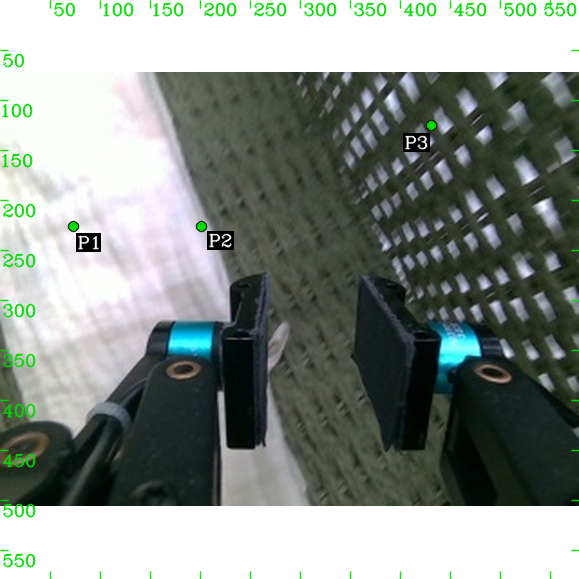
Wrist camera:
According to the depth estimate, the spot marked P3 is 0.13 metres from the camera.
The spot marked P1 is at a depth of 0.15 metres.
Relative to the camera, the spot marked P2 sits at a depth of 0.16 metres.
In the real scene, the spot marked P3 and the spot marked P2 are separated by 0.09 metres, point to point.
